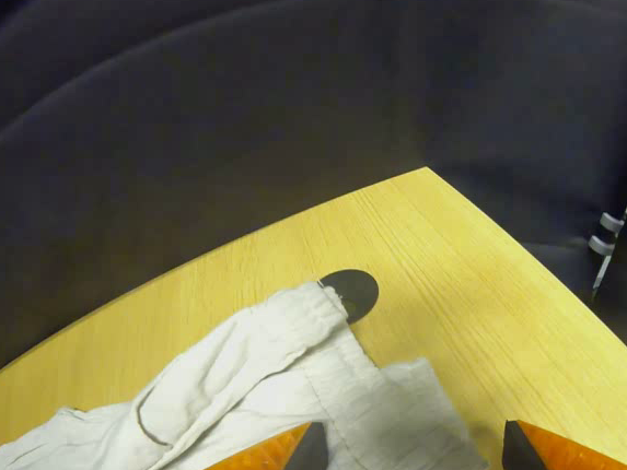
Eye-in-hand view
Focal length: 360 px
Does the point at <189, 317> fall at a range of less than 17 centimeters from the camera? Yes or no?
no
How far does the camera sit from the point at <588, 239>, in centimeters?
34.4 centimeters
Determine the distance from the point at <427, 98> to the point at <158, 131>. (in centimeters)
23.1 centimeters
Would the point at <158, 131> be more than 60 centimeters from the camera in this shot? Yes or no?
no
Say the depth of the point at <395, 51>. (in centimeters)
24.5 centimeters
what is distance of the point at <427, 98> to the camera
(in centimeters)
28.8 centimeters
